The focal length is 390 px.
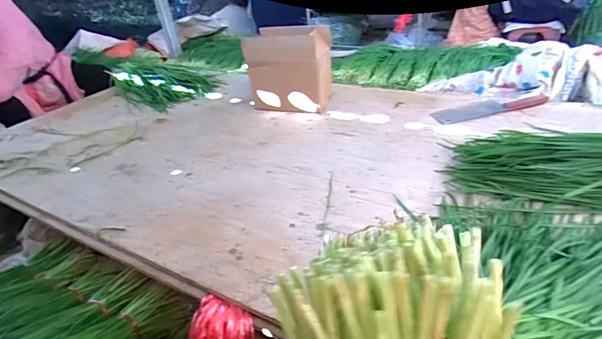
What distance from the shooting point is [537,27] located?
6.740ft

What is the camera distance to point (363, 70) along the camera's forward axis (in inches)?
74.11

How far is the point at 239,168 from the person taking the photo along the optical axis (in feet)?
3.091

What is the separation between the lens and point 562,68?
135.5 cm

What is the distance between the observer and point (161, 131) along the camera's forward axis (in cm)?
117.9

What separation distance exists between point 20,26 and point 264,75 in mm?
1081

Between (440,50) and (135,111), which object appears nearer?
(135,111)

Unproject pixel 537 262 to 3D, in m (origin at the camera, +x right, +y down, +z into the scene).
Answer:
(0.334, 0.131, 0.555)

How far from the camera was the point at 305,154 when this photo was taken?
961 millimetres

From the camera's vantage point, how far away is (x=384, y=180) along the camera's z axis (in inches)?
32.41

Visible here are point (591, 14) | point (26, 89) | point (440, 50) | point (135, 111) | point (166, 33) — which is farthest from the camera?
point (166, 33)

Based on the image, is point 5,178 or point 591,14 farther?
point 591,14

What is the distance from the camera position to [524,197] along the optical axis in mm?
703

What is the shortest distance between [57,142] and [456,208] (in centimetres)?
110.8

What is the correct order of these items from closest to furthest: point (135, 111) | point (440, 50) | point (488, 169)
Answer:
point (488, 169) < point (135, 111) < point (440, 50)

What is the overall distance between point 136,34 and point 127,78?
1223 millimetres

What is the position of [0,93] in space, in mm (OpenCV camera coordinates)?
(-1104, -278, 1440)

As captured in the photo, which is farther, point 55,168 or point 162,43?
point 162,43

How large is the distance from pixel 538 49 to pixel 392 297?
1539 mm

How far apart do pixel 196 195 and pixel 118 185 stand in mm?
229

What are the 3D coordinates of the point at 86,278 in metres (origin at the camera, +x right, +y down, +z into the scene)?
(-0.500, 0.253, 0.912)

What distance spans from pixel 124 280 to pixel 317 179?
1.550ft

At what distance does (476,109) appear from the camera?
1.036 metres
